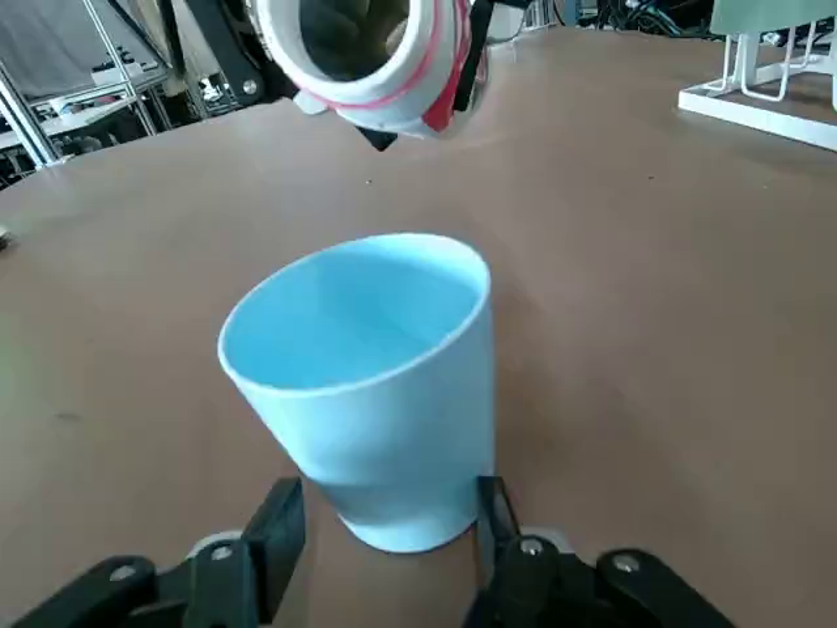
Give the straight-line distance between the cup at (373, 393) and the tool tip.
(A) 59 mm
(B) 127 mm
A
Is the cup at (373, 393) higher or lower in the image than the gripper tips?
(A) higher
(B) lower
A
